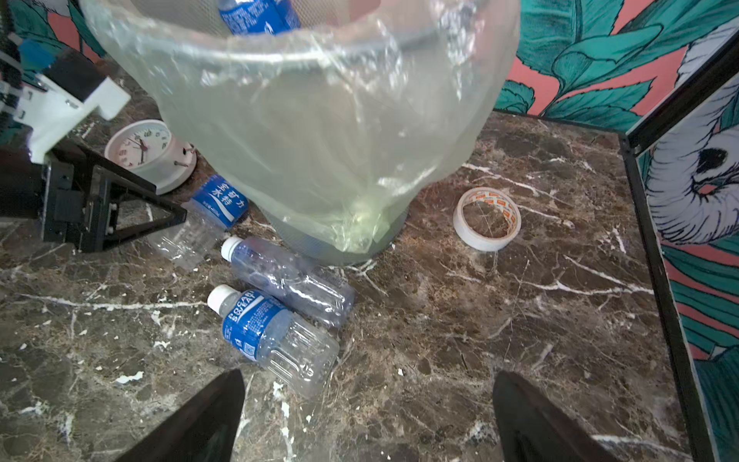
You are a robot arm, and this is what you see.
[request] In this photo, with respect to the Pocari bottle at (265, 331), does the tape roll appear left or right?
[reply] right
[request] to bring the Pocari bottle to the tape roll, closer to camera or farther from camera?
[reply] farther
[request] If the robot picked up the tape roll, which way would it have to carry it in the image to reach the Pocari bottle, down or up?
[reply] down
